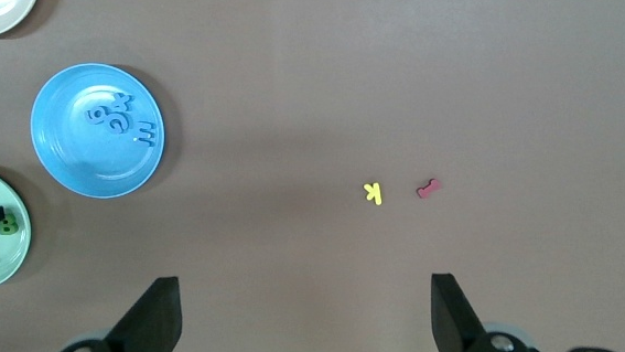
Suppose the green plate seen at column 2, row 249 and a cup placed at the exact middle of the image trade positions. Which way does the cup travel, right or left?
left
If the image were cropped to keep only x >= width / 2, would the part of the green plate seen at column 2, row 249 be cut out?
yes
